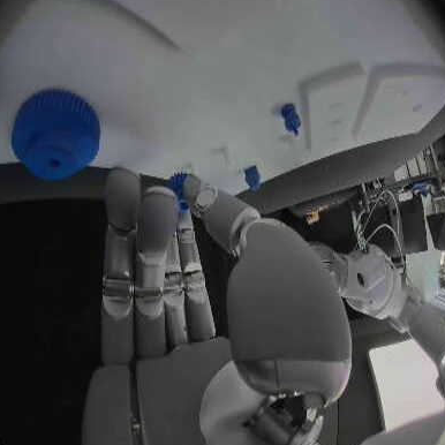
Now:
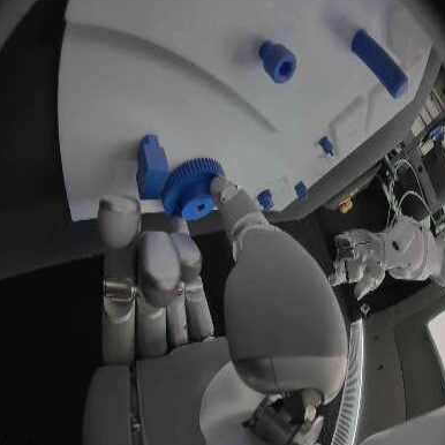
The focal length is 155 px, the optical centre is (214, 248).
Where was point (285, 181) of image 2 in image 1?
[224, 156]
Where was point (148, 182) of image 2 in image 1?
moved
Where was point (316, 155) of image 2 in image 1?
[277, 134]
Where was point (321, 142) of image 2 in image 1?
[284, 111]
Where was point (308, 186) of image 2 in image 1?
[264, 177]
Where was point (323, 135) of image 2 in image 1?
[288, 100]
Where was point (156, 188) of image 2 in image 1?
moved
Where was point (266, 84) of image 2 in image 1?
out of view
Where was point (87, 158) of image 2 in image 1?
out of view
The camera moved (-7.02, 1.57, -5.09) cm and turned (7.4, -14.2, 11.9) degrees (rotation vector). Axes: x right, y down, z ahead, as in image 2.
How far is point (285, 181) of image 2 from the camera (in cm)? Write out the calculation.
In image 1: (224, 156)
Lens distortion: too large to triangulate
Depth ~ 21.6 cm
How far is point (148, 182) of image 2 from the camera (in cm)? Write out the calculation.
In image 1: it moved, so can't triangulate
Depth ~ 7.4 cm
